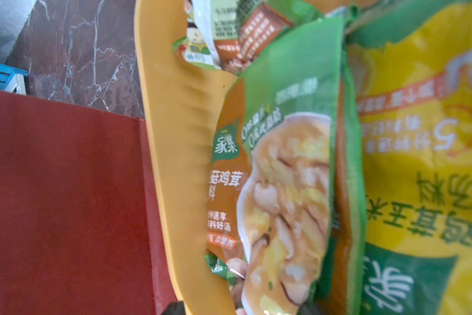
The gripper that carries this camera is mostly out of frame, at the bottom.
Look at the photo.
> To have my jaws aim straight at the yellow tub located at (184, 91), which way in my camera view: up or down?
up
> For alignment with the green packet located at (286, 201), how should the TCP move across and up or down in its own frame in m? No need to be exact.
right: 0.02 m; up: 0.04 m
> The yellow tub located at (184, 91), relative to the gripper: left side or right side?
left
> What's the along-axis gap between the gripper tips and the green packet located at (286, 201) in m? No need to be exact.
0.03 m
